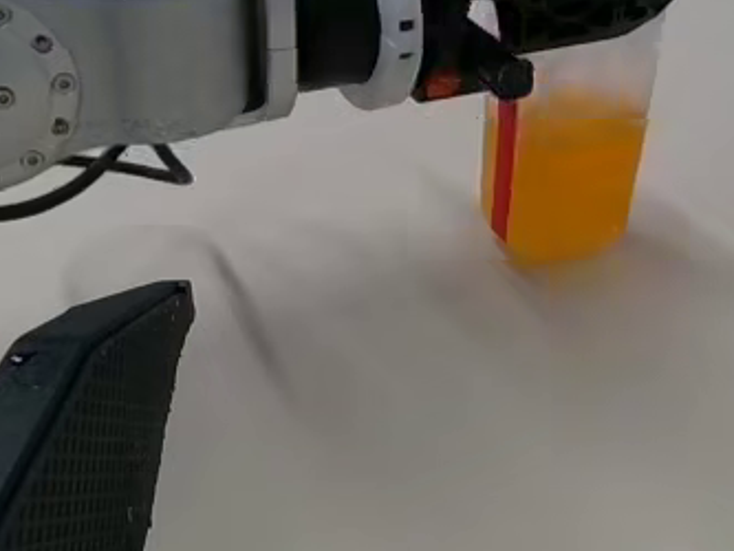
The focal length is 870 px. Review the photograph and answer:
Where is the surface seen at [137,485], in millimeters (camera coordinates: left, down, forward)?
(22, 20, 85)

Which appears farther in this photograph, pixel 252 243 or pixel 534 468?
pixel 252 243

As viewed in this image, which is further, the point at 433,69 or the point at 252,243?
the point at 252,243

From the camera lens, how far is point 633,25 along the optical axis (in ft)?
0.927

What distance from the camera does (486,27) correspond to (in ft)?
0.908

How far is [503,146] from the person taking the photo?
32.0cm

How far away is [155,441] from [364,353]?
0.766ft

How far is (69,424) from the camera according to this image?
0.230 feet

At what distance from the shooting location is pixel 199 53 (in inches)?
9.19

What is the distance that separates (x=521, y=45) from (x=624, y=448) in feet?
0.436

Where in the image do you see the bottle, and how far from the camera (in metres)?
(574, 164), 0.320 metres

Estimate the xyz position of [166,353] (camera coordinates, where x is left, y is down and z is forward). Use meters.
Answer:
(0.021, 0.008, 0.095)

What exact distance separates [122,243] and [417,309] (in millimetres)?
139

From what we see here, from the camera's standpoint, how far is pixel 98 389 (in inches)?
2.98

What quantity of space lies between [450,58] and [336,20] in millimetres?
42

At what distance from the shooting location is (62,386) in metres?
0.072

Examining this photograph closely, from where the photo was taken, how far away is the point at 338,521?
26.2cm
